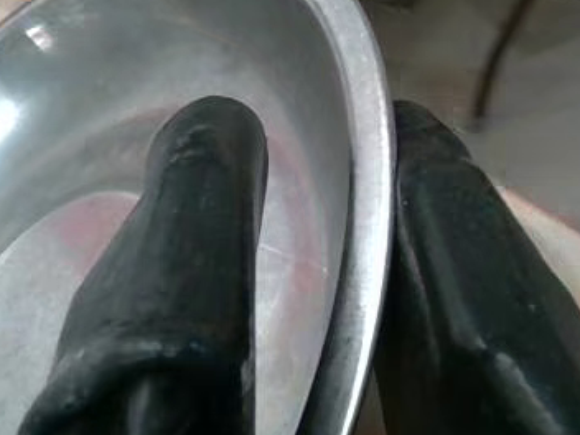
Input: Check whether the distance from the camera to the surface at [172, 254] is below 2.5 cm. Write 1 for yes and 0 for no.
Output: 0
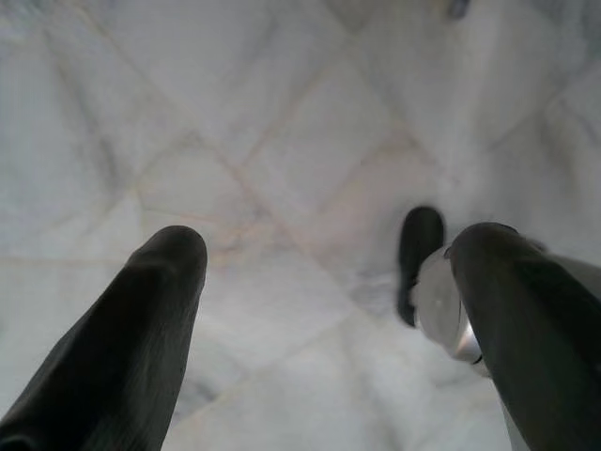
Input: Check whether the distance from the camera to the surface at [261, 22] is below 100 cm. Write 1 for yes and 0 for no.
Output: 1
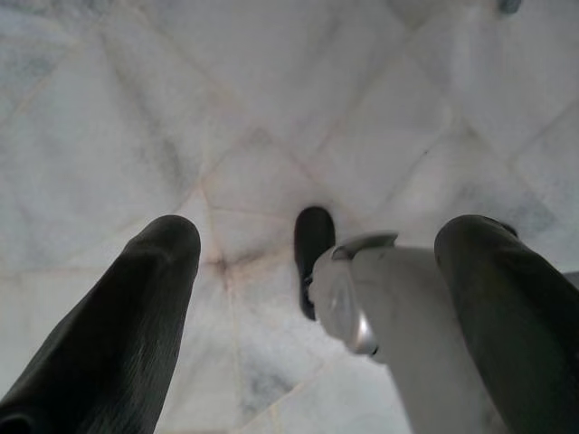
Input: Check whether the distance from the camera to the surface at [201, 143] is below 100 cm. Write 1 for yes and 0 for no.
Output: 1
